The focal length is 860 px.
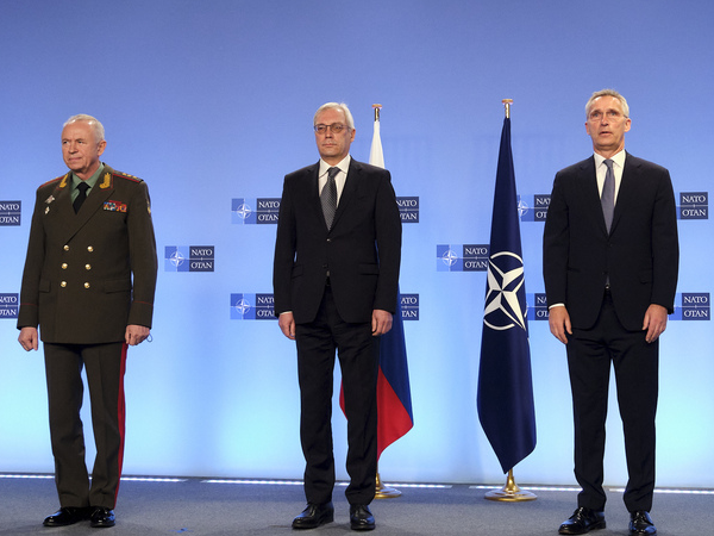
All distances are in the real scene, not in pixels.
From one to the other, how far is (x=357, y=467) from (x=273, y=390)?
163 cm

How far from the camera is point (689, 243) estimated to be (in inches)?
186

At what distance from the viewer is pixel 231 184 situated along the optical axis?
5.18m

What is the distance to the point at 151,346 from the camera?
5.17m

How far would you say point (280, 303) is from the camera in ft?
12.0

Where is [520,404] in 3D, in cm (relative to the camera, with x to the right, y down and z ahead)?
(84, 70, 441)

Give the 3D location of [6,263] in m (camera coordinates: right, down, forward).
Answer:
(-2.17, -0.03, 5.32)

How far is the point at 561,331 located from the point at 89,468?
10.2ft

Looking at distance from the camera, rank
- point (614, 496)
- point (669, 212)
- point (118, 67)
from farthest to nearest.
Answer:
1. point (118, 67)
2. point (614, 496)
3. point (669, 212)

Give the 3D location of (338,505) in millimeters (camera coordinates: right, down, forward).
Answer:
(-86, 1115, 4042)

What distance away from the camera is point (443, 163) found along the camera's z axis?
16.4 ft

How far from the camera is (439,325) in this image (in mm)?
4952

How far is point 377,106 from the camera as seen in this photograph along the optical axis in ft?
15.7

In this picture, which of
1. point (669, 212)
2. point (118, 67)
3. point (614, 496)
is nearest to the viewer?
point (669, 212)

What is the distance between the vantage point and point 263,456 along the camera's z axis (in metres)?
5.02

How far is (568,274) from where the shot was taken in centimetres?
347

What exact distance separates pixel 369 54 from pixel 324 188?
177 cm

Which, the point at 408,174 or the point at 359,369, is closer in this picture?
the point at 359,369

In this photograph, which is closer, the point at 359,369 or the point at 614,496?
the point at 359,369

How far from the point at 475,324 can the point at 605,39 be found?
5.92 ft

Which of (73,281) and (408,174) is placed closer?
(73,281)

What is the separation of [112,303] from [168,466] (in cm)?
179

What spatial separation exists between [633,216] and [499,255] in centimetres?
121
